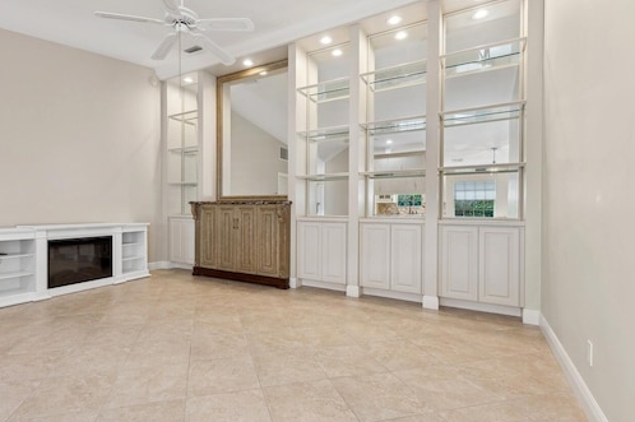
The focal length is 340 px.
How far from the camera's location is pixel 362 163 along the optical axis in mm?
4536

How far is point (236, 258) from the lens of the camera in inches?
201

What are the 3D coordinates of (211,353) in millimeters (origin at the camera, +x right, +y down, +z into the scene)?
(-835, 1102, 2597)

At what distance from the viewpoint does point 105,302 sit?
3.88 meters

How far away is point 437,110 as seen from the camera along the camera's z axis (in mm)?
4005

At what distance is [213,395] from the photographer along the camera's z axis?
201 centimetres

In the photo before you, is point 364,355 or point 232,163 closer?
point 364,355

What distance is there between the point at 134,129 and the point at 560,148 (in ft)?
19.2

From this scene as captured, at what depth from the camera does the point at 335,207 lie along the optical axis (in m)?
4.97

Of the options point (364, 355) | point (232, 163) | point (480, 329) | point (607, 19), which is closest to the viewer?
point (607, 19)

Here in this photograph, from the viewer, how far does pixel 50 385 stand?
2.03 metres

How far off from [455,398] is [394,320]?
4.66 feet

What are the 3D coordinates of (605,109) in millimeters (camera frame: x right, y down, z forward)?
(1405, -506, 1862)

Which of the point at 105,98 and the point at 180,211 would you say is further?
the point at 180,211

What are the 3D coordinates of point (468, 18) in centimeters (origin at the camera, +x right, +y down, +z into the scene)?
(172, -224, 420)

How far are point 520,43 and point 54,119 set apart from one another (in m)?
5.95

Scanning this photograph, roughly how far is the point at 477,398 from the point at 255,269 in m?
3.37

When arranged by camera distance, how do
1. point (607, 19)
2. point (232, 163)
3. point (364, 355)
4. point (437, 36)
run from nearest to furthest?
point (607, 19) < point (364, 355) < point (437, 36) < point (232, 163)

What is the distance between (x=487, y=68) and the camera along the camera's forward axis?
407cm

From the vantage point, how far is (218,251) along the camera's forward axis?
528 centimetres

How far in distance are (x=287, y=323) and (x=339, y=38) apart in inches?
149

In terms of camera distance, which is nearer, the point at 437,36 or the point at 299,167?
the point at 437,36

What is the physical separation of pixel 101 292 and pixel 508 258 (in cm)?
488
